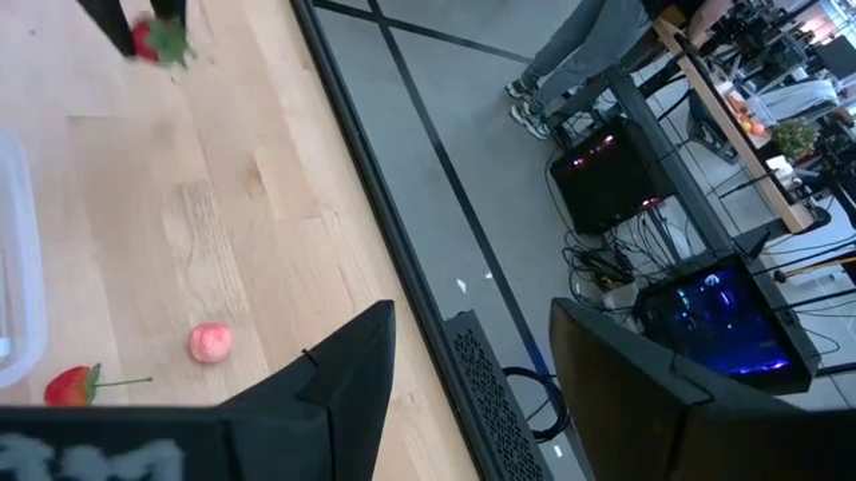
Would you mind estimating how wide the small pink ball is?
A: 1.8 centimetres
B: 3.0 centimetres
B
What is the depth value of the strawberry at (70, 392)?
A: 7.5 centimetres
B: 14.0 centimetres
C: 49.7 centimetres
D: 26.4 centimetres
D
